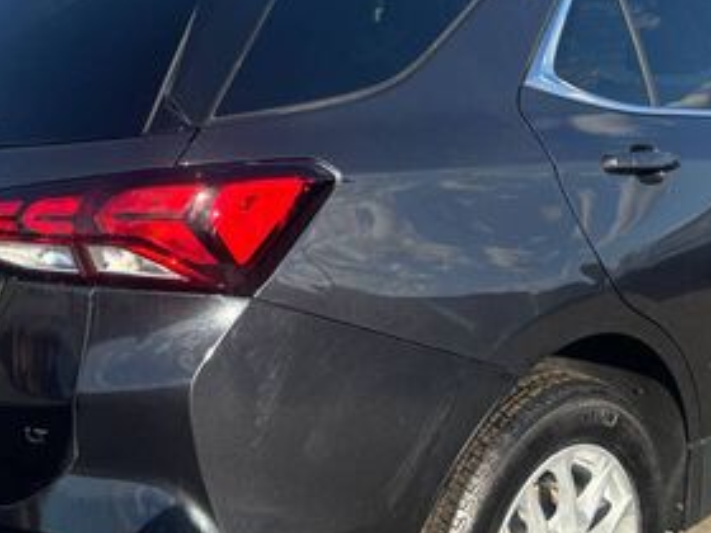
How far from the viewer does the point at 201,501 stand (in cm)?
213

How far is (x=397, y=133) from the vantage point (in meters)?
2.38

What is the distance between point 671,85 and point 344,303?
4.05ft

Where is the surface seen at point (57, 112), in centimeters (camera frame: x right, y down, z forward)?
(-54, -28, 232)

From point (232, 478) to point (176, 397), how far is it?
0.17 meters

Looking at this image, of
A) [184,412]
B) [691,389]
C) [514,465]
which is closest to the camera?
[184,412]

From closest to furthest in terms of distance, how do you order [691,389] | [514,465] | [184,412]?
1. [184,412]
2. [514,465]
3. [691,389]

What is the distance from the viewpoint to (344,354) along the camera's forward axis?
2.23 m

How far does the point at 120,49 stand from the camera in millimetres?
2351

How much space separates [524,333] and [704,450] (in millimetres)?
844

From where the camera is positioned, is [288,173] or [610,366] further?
[610,366]

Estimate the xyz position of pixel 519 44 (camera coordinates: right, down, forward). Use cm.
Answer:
(35, -48, 268)

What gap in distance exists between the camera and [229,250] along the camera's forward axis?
2151 mm

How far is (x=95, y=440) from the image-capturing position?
2.17m

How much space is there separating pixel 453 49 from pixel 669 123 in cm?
65

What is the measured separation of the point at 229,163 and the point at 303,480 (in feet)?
1.86

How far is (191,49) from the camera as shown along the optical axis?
7.51 ft

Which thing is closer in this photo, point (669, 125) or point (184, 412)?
point (184, 412)

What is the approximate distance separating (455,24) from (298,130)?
0.53 meters

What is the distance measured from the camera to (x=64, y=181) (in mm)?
2202

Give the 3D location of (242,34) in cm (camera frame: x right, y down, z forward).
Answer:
(-21, -43, 231)

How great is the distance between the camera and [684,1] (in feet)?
10.5

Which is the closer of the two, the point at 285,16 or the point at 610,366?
the point at 285,16
